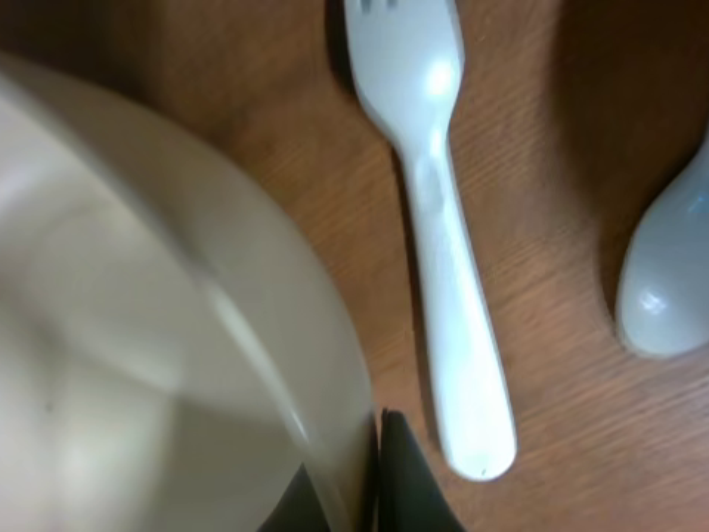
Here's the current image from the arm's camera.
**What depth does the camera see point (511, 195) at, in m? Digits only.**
0.128

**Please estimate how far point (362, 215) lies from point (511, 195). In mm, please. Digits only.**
41

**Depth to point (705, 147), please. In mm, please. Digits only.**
115

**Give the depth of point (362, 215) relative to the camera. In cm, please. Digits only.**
13.6

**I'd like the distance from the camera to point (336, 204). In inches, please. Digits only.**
5.4

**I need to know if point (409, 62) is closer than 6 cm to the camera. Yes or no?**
No.

